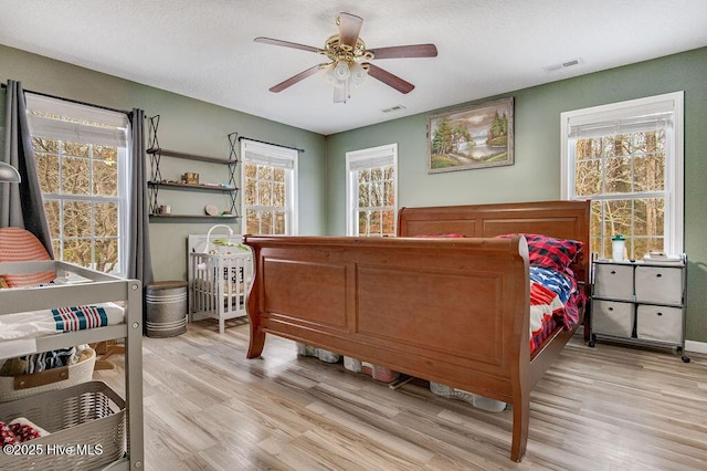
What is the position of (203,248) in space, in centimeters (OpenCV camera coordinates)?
(-185, 16, 451)

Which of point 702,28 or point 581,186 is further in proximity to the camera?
point 581,186

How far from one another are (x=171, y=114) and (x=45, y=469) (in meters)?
3.93

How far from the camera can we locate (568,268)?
10.8 ft

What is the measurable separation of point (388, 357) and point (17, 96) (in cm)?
378

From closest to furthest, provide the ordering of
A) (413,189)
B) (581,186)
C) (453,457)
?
1. (453,457)
2. (581,186)
3. (413,189)

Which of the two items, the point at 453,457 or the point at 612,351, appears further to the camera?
the point at 612,351

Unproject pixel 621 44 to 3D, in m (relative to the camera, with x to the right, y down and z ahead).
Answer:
(2.29, -1.63, 3.13)

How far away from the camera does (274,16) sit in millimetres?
2752

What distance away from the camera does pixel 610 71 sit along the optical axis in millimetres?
3619

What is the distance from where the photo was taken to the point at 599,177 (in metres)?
3.80

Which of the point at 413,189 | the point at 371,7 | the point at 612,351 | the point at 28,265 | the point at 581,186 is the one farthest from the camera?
the point at 413,189

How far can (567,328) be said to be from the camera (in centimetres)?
252

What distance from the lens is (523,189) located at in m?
4.14

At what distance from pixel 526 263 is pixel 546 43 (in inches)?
95.6

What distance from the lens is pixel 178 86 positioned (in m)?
4.06

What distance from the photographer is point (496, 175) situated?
433 cm

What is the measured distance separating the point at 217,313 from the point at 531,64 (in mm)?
4087

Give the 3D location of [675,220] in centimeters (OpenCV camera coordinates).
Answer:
(291, -13, 330)

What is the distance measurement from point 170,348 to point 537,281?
3.16 m

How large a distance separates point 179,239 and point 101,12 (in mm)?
2370

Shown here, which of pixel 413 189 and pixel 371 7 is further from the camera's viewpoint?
pixel 413 189

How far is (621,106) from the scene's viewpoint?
356 centimetres
